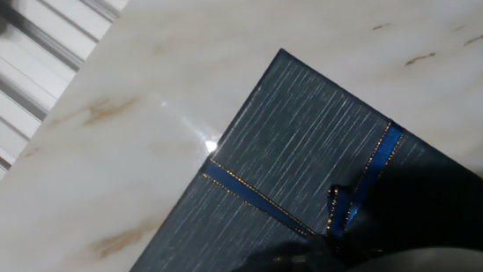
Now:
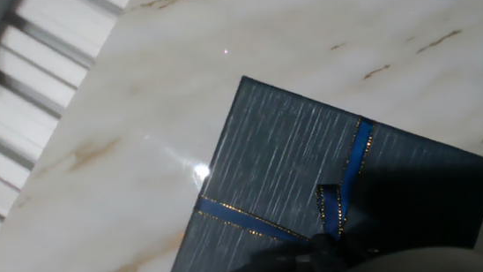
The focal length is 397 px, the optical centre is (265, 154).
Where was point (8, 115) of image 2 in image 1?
[24, 60]
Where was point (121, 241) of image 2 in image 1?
[126, 206]
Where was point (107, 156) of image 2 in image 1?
[121, 116]
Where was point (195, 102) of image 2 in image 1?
[219, 70]
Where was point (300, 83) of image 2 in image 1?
[334, 62]
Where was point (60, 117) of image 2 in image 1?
[78, 70]
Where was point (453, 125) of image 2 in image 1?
out of view
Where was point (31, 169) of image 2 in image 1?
[42, 119]
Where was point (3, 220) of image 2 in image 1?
[8, 168]
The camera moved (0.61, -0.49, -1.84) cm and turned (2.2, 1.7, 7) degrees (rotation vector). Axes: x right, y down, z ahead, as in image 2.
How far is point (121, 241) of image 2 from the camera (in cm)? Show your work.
In image 1: (126, 206)
Lens distortion: small
Without the rotation = (126, 206) rotated by (-2.2, -1.7, -7) degrees = (120, 240)
Disparity in x = 120 − 121 = -1 px, too small to triangulate
Depth by eye ≈ 30.7 cm
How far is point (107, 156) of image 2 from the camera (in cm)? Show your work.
In image 1: (121, 116)
Lens distortion: small
Without the rotation = (121, 116) rotated by (-2.2, -1.7, -7) degrees = (105, 150)
Disparity in y = 150 − 156 = -6 px, too small to triangulate
Depth by eye ≈ 31.2 cm
